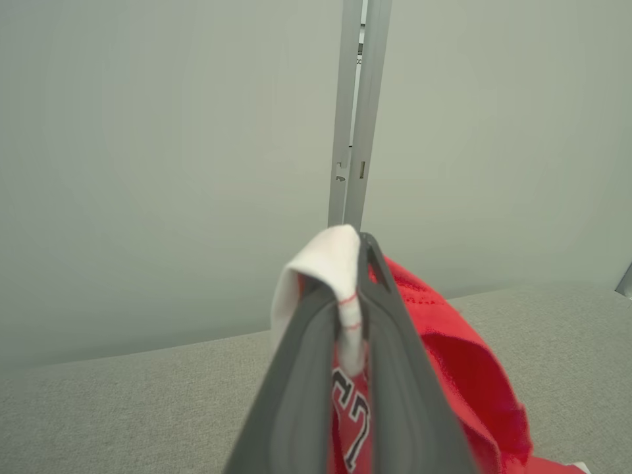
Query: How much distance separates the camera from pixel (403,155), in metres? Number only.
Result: 0.475
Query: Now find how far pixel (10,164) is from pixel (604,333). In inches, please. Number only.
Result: 32.5
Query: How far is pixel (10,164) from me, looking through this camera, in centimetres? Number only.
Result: 37.6
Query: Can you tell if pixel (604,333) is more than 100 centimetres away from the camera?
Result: no
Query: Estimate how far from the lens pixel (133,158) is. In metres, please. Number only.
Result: 0.397
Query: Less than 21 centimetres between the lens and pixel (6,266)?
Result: no
